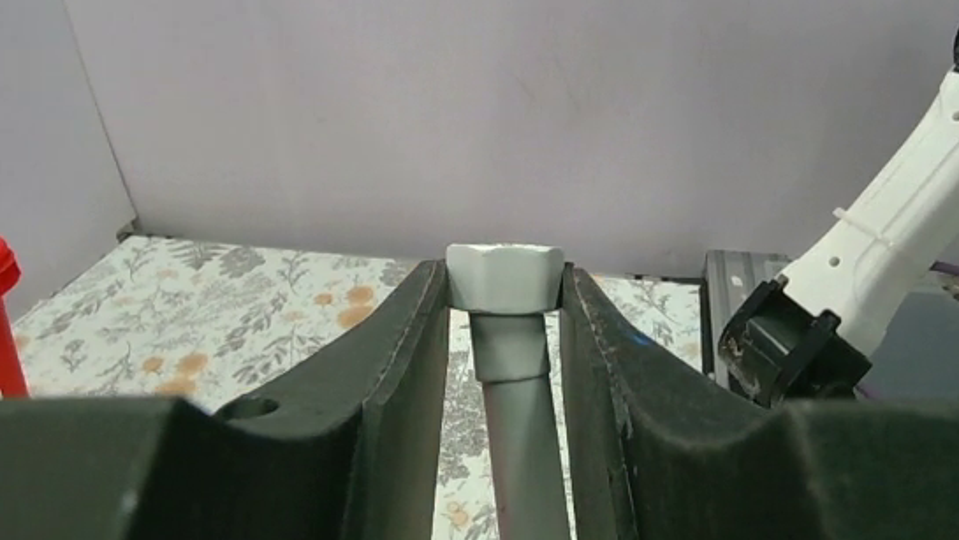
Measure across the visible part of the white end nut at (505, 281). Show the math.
Real size ≈ 1.4 cm
Edge pixels: (505, 245), (505, 313)
Size in pixels = 313 - 245 = 68 px
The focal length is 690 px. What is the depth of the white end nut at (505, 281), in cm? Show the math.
Depth = focal length * real size / size in pixels = 690 * 1.4 / 68 = 14.2 cm
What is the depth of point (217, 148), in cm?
84.2
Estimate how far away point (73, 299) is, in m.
0.757
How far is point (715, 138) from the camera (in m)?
0.715
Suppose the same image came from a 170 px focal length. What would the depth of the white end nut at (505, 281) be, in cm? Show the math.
Depth = focal length * real size / size in pixels = 170 * 1.4 / 68 = 3.5 cm
